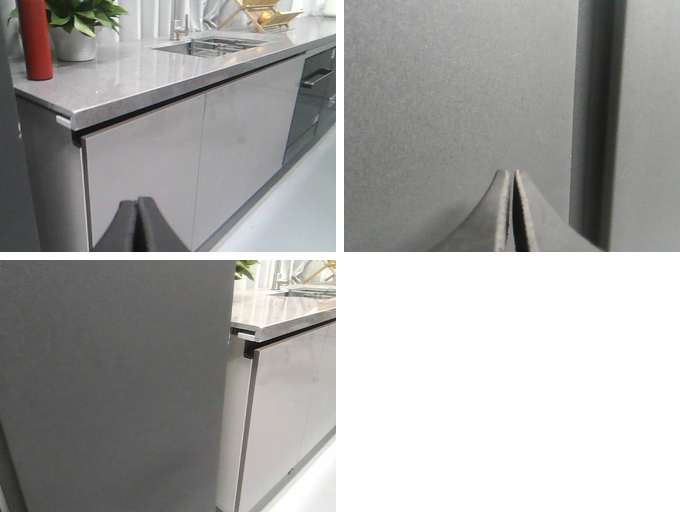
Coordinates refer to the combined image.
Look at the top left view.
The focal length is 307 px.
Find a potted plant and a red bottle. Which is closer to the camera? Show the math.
Potted plant: pixel (75, 14), depth ≈ 96.5 cm
Red bottle: pixel (35, 33), depth ≈ 80.0 cm
Compare the depths: 80.0 < 96.5
Closer: red bottle
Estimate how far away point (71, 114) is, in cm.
65.5
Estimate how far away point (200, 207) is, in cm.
124.6
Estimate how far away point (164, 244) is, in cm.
8.1
